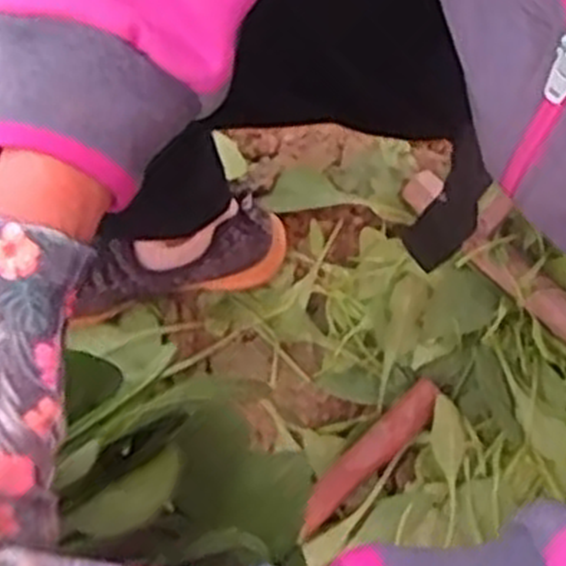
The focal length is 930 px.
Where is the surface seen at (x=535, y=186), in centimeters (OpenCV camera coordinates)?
(8.2, -3.1, 29.4)

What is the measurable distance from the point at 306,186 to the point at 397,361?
17.4 centimetres

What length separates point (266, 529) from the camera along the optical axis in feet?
1.77

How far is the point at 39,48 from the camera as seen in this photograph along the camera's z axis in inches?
13.38

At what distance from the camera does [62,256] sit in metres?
0.33

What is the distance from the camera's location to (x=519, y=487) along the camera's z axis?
0.71 m

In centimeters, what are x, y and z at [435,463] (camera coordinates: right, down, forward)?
(11.9, 13.6, 73.1)

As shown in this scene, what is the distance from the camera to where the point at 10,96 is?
34.0 cm

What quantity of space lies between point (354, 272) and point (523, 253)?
0.476ft

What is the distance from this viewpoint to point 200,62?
1.156 feet

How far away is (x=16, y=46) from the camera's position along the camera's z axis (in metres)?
0.34

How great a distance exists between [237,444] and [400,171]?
33.4 cm

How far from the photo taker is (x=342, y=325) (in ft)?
2.60

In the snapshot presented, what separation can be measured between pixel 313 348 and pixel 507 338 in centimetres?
16.1

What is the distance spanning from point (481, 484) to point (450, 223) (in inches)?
11.21

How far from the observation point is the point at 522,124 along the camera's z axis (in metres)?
0.27

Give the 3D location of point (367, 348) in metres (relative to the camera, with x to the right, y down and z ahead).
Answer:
(0.071, 0.052, 0.781)

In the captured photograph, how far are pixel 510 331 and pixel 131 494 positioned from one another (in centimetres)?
43.8
